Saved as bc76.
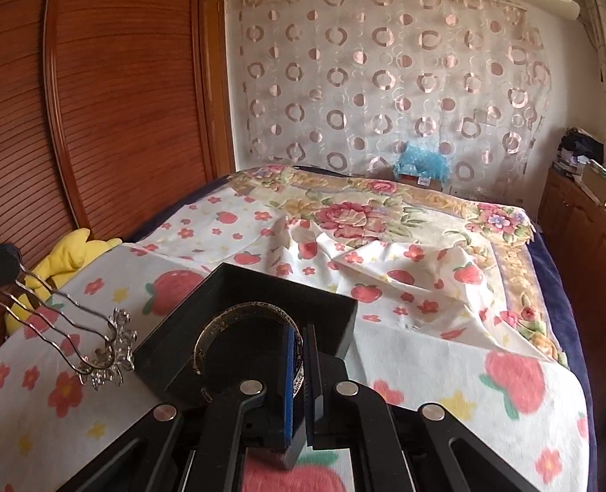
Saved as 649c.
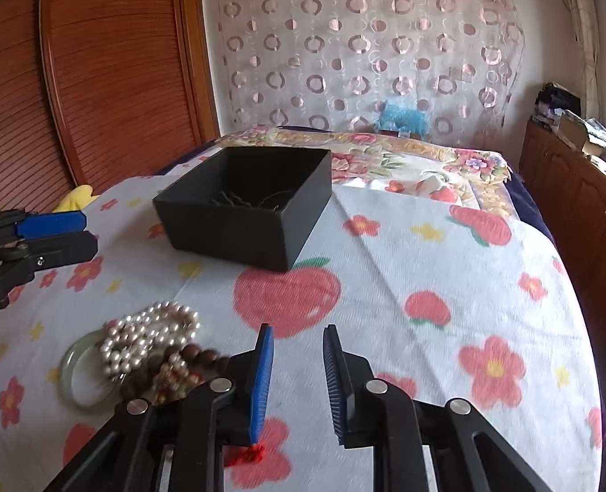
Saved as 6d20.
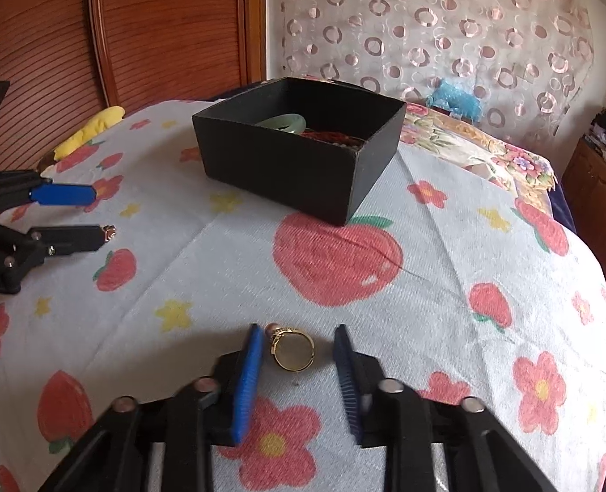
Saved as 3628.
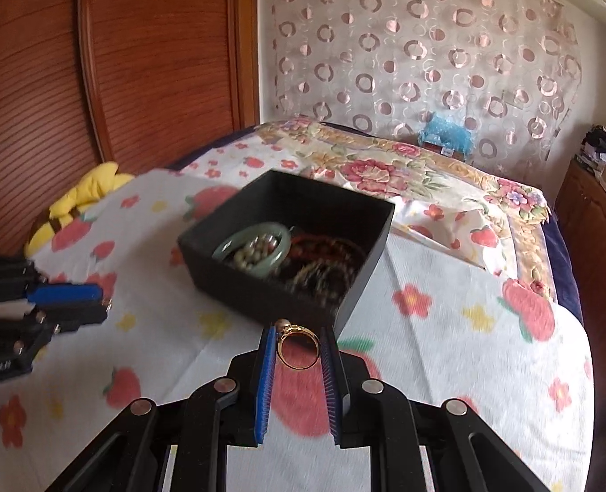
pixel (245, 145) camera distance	105.3cm
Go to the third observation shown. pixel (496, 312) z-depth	13.6cm
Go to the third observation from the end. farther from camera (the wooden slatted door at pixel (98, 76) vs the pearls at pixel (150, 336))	the wooden slatted door
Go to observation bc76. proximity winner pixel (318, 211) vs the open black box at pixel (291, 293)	the open black box at pixel (291, 293)
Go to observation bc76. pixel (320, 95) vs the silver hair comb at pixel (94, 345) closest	the silver hair comb at pixel (94, 345)
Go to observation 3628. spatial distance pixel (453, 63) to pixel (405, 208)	138.7cm
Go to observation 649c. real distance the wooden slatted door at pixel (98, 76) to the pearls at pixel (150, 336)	104.6cm
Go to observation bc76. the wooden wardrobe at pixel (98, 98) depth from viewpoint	62.7cm
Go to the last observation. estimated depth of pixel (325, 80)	180.7cm
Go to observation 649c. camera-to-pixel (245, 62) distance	180.0cm
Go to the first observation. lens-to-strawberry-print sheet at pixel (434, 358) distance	21.2cm
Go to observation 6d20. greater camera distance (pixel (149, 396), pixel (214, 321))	pixel (214, 321)
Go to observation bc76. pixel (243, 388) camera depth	7.4cm
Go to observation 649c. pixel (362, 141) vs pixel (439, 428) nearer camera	pixel (439, 428)
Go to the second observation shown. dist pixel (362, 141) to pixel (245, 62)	132.4cm
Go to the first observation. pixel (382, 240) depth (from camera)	87.8cm
